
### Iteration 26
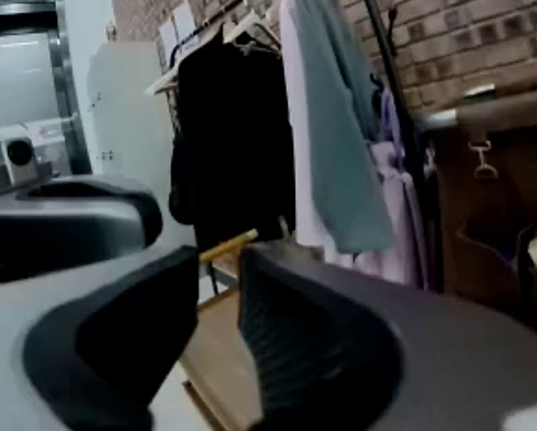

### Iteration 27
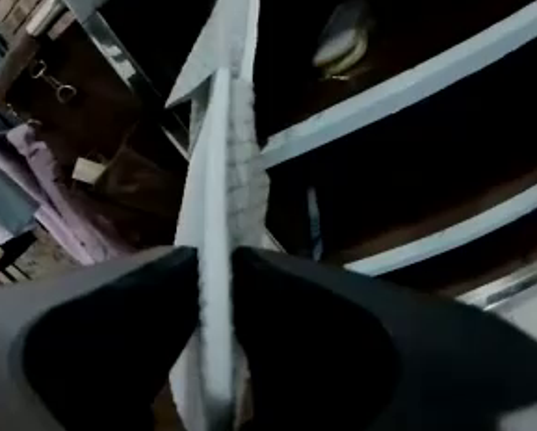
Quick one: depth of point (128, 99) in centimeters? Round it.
29 centimetres

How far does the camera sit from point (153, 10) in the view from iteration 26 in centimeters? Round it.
154 centimetres

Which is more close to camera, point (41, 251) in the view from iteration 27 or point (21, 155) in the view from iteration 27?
Point (21, 155) in the view from iteration 27

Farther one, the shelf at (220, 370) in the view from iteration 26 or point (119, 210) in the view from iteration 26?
The shelf at (220, 370) in the view from iteration 26

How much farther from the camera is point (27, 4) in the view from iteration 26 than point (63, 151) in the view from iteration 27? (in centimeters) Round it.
125 centimetres

